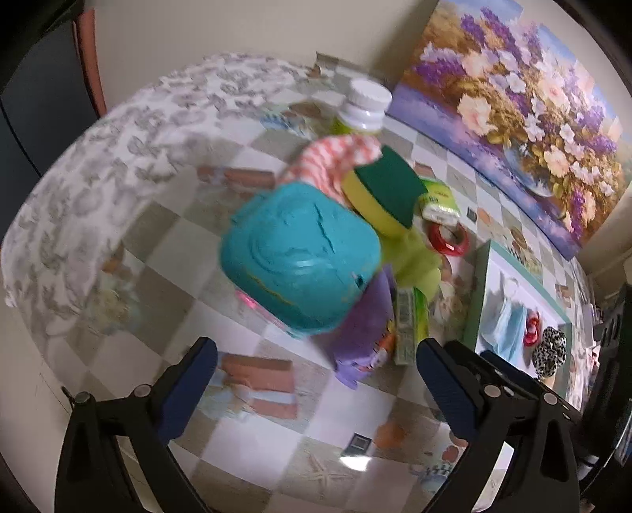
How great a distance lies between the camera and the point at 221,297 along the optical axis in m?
0.198

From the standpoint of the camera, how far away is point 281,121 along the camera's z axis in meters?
0.304

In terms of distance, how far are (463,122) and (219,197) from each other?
1.395ft

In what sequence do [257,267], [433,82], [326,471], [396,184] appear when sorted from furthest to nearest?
[433,82] → [396,184] → [326,471] → [257,267]

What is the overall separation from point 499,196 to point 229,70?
610 millimetres

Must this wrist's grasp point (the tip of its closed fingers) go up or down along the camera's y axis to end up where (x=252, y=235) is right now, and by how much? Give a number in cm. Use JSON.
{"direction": "up", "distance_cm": 5.4}

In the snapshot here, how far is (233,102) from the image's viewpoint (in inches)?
12.17

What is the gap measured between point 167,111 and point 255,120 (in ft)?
0.547

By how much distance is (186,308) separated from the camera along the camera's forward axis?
18.8cm

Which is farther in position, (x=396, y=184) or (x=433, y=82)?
(x=433, y=82)

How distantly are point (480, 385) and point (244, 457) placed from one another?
18.3 centimetres

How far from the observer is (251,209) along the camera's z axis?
140 mm

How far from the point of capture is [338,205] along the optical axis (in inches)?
5.88

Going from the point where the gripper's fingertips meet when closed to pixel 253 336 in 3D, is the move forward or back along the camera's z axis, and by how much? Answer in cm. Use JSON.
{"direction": "forward", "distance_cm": 6.2}

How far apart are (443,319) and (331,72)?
0.497 m

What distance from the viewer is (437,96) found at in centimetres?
30.5

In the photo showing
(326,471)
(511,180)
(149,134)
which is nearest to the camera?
(326,471)

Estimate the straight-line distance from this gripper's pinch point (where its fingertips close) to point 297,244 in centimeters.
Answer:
5.0

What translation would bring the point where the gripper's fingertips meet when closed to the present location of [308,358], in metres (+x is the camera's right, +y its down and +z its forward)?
(-0.005, 0.039, 0.063)

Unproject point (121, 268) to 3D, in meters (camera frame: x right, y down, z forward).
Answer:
(-0.193, -0.003, 0.186)

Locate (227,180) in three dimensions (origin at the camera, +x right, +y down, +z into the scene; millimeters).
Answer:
(-98, -102, 246)

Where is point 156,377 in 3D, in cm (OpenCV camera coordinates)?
(-13.5, 9.0, 16.0)

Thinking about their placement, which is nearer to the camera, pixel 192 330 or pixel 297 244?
pixel 297 244

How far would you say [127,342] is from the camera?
0.163 meters

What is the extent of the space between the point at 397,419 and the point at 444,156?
41.5 cm

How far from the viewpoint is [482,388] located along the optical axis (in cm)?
6.5

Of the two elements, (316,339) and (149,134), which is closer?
(316,339)
